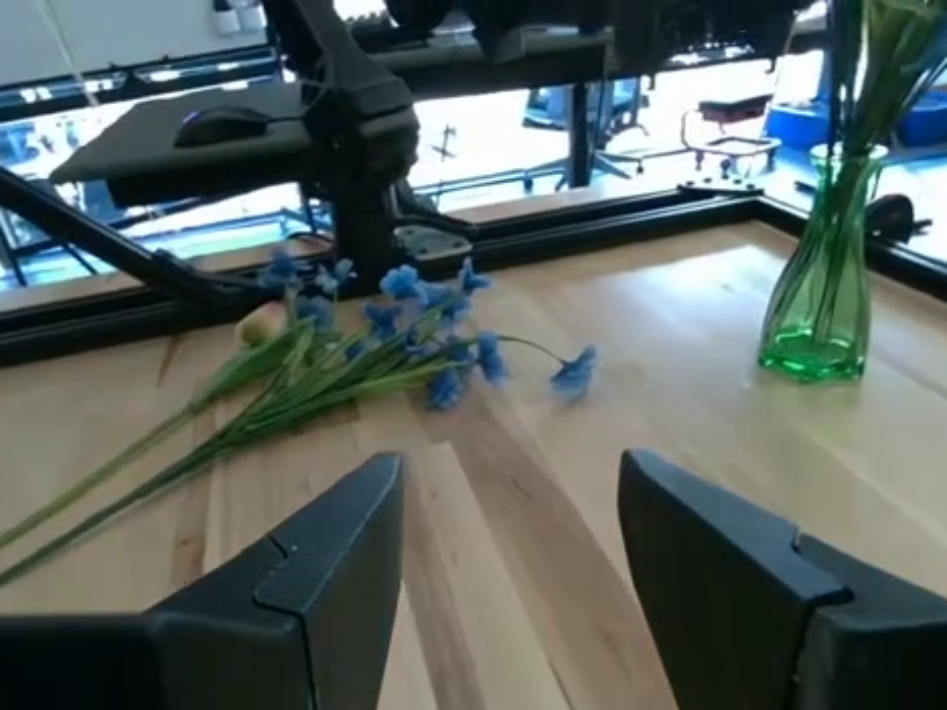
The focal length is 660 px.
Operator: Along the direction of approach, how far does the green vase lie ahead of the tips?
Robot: 27.7 cm
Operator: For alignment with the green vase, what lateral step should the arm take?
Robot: Right 20.0 cm
